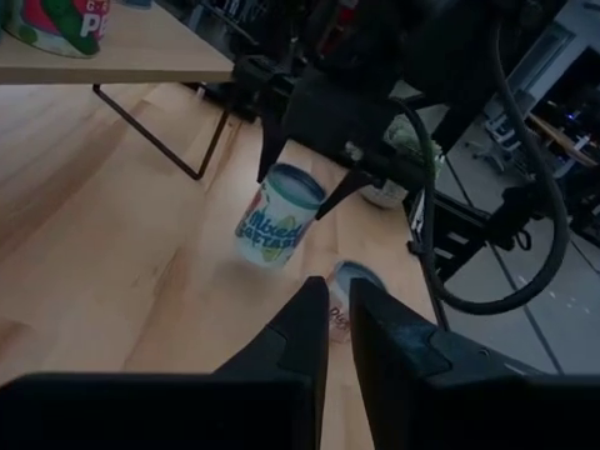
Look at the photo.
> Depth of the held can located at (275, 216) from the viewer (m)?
0.366
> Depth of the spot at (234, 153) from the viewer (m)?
0.596
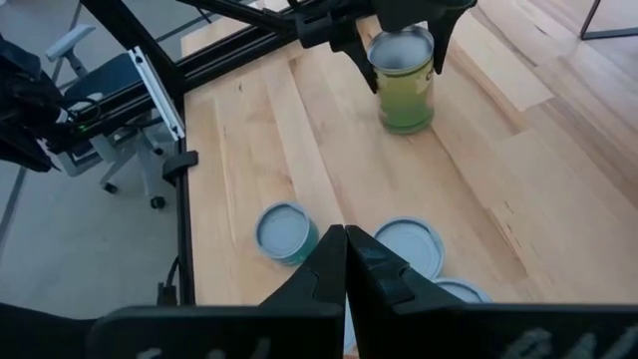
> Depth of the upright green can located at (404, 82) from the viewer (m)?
0.328
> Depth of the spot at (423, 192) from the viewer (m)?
0.354
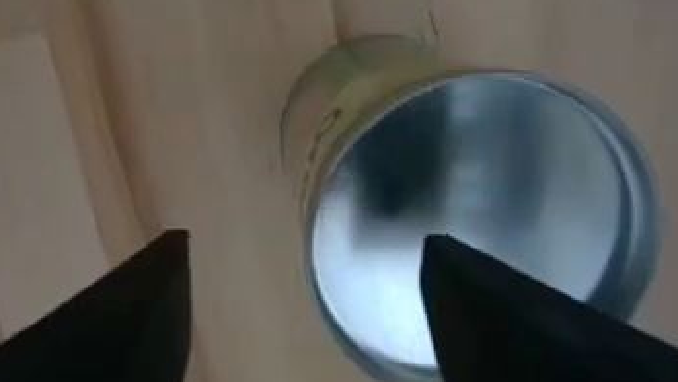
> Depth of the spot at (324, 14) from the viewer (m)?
0.204
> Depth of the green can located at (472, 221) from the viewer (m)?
0.127
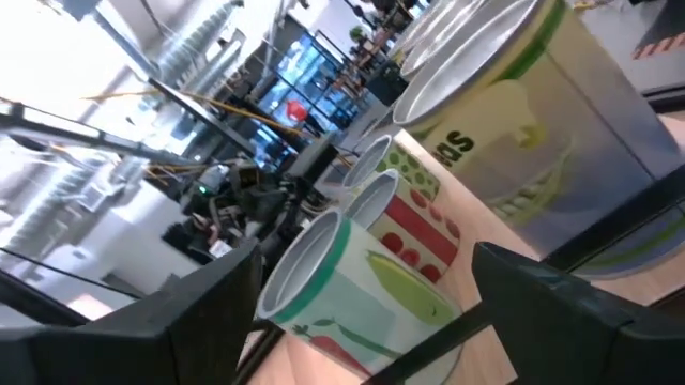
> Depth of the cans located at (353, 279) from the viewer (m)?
0.153
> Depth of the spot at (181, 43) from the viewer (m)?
3.941
